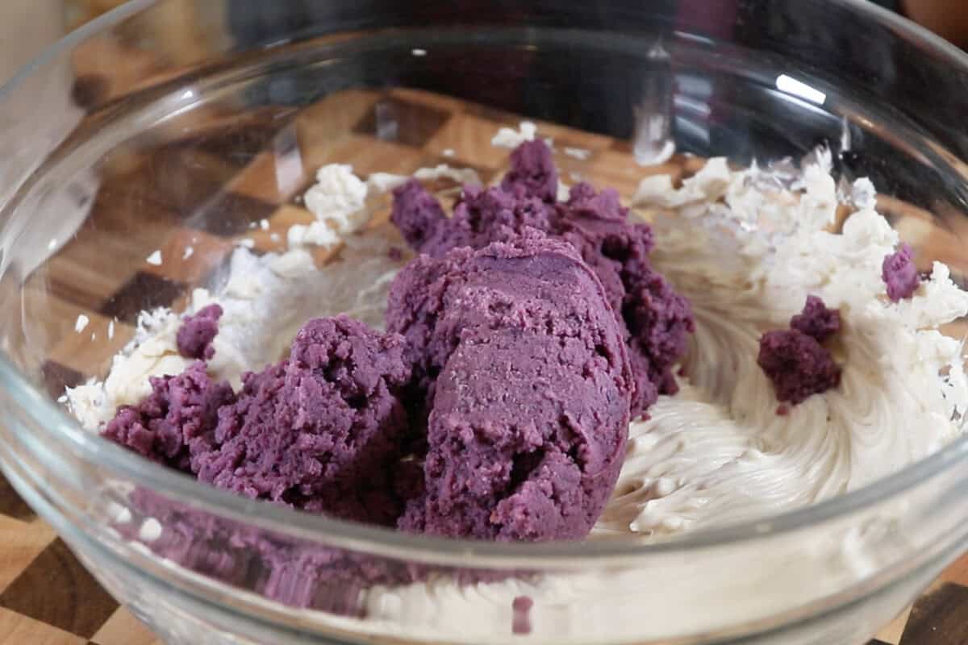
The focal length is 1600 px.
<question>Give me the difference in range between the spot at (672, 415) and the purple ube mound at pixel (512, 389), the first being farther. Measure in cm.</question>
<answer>6.1 cm</answer>
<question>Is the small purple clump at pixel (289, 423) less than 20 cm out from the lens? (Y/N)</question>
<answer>N</answer>
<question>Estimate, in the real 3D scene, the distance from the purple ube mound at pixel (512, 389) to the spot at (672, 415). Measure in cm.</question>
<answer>7.8 cm</answer>
